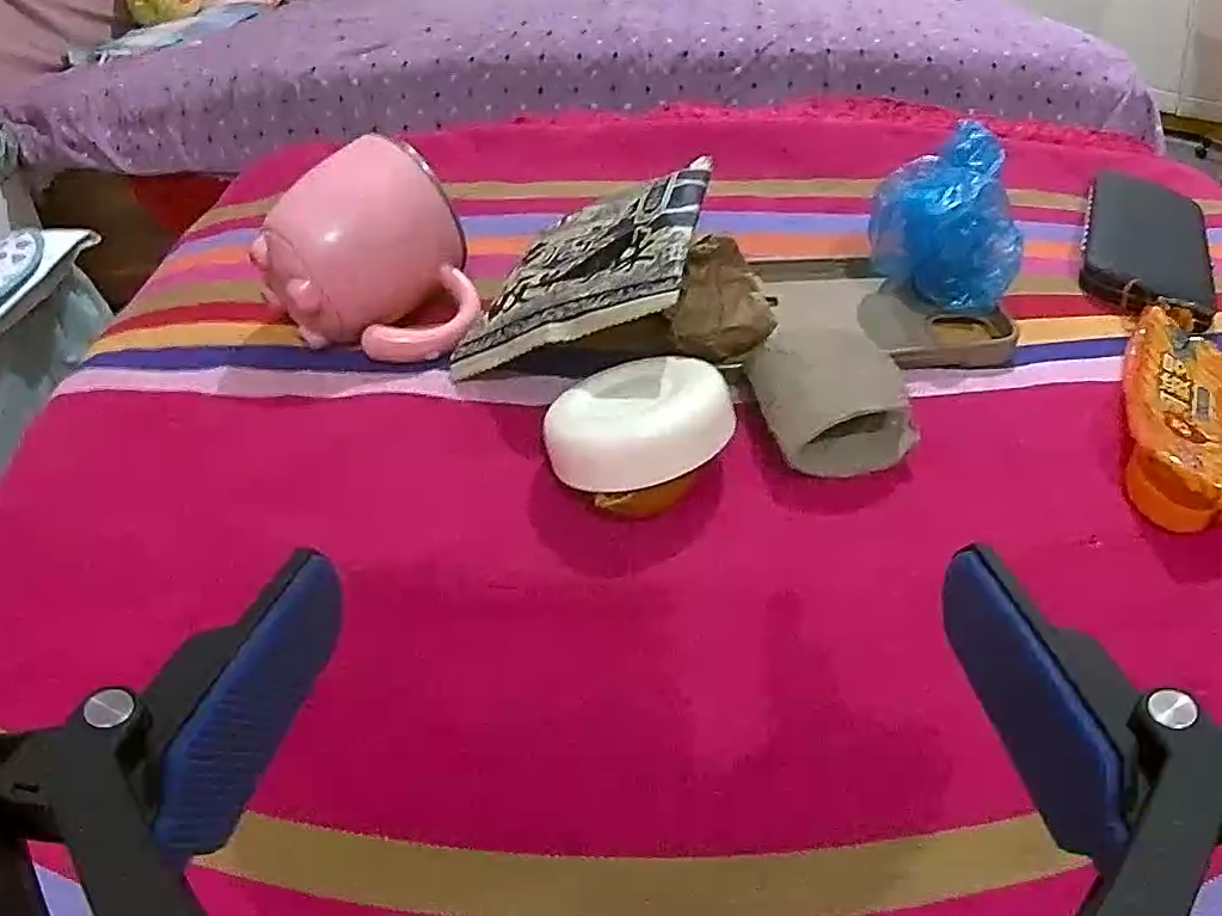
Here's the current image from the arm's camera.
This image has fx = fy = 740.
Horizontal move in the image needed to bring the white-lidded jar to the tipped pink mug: left.
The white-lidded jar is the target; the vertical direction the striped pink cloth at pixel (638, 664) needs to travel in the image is up.
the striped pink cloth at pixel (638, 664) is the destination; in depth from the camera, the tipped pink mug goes closer
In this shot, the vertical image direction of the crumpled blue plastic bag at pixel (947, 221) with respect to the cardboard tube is up.
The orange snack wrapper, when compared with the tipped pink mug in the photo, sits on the right.
